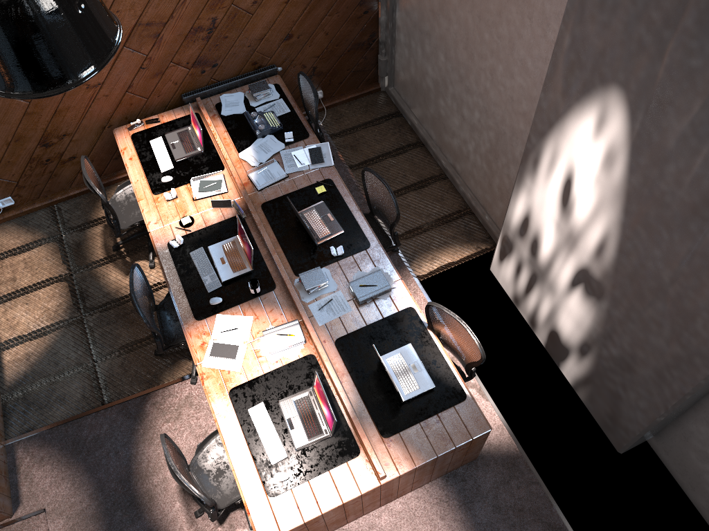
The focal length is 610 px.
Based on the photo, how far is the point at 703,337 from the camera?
3.38 meters

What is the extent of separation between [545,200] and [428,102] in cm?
243

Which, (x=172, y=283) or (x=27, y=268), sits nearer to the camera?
(x=172, y=283)

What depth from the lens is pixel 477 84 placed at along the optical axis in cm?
528

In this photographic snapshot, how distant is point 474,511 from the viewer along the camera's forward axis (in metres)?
4.68

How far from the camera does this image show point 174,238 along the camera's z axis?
17.2 ft

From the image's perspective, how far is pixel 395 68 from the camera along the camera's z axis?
269 inches

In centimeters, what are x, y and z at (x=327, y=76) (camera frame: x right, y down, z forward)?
(-30, -209, 677)

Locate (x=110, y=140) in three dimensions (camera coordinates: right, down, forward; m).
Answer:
(-2.46, -1.27, 6.18)

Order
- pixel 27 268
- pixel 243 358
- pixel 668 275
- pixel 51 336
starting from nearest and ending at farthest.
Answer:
pixel 668 275, pixel 243 358, pixel 51 336, pixel 27 268

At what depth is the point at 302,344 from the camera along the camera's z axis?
466 cm

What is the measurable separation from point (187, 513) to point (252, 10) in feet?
14.5

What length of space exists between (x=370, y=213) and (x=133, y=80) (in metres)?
2.56

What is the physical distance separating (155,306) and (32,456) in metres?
1.55

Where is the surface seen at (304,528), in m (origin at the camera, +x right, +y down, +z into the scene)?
(-0.33, 1.77, 4.12)

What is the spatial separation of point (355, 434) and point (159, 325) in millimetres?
1960

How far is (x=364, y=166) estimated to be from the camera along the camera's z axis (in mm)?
6593

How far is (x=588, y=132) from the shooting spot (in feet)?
11.9

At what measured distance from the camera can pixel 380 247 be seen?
202 inches

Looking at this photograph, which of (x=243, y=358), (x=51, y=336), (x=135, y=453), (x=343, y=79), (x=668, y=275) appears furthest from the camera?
(x=343, y=79)

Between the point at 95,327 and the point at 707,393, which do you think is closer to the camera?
the point at 707,393

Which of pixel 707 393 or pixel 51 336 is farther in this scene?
pixel 51 336

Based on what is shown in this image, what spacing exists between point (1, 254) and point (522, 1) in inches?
210
